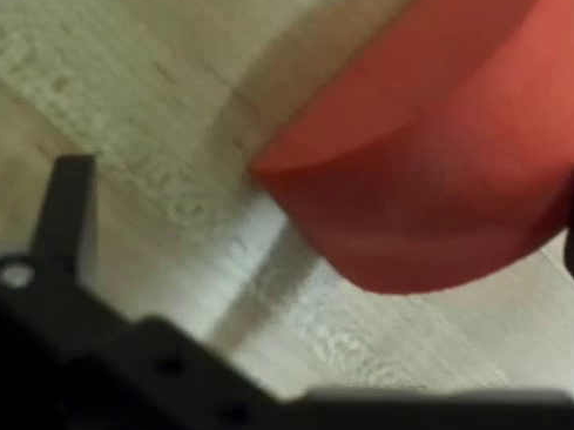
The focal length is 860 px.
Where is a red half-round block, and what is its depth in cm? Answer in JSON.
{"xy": [468, 132], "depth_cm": 15.0}
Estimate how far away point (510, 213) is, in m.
0.154
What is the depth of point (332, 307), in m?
0.197
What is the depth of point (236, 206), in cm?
19.0
